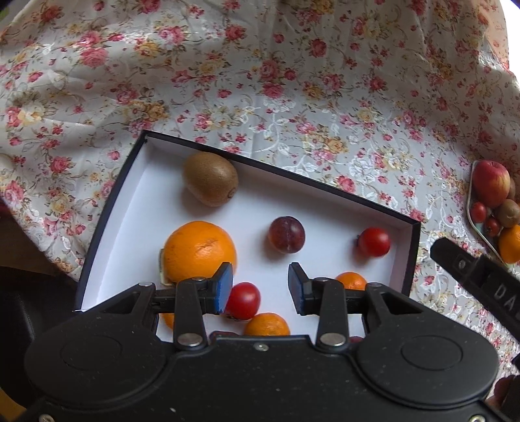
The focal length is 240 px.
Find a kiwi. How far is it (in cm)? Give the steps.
Location: (210, 176)
Edge pixels: (189, 156), (231, 197)
Size in the image = √((231 - 189)² + (197 - 156)²) = 59 px
Physical size ≈ 5.7 cm
Distance = focal length × physical size / size in the image = 240 × 5.7 / 59 = 23.2 cm
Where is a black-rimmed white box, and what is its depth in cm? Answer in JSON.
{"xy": [149, 203], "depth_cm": 25.2}
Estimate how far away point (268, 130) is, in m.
0.293
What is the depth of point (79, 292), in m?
0.186
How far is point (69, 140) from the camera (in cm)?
19.7
